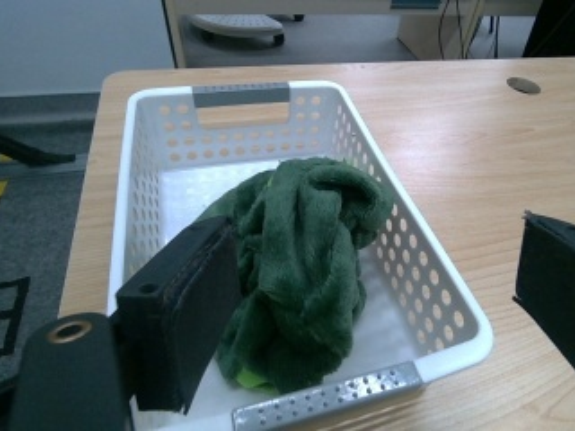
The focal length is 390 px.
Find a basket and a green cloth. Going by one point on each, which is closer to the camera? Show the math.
Basket: pixel (209, 135), depth ≈ 33.7 cm
Green cloth: pixel (308, 211), depth ≈ 20.1 cm
Depths: 20.1 < 33.7
Answer: green cloth
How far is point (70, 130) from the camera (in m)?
1.283
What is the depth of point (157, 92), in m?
0.303
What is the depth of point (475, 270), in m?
0.312
